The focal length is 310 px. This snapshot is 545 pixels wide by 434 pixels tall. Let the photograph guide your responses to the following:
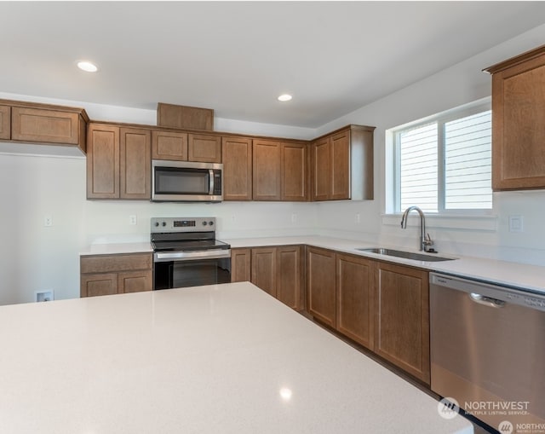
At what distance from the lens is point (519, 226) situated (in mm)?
2033

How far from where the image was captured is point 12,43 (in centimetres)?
209

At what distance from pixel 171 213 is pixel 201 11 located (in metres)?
2.26

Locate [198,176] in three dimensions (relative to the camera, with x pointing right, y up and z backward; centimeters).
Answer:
(-80, 44, -337)

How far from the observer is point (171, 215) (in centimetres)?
357

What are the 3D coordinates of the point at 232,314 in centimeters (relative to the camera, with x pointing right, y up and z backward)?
(-14, -34, -108)

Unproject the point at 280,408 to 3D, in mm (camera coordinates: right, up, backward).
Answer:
(15, -352, -571)

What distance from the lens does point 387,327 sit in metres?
2.35

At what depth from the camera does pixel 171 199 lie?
3.24 m

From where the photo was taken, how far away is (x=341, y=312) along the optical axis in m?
2.88

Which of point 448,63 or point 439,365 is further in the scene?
point 448,63

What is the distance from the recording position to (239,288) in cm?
141

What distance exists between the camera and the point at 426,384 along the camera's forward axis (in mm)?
2100

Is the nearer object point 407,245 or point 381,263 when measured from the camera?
point 381,263

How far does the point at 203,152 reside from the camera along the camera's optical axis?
340 centimetres

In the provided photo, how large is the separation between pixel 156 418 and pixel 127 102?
3.37 m

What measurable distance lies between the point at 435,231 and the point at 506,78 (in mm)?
1217

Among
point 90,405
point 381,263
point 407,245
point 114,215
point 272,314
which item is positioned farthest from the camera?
point 114,215

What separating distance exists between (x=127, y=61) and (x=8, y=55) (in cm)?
82

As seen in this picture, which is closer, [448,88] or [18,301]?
[448,88]

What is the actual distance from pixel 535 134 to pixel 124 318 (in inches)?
85.2

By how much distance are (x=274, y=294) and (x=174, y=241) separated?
126 centimetres

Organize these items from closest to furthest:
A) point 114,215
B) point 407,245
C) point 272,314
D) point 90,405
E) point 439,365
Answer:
point 90,405, point 272,314, point 439,365, point 407,245, point 114,215
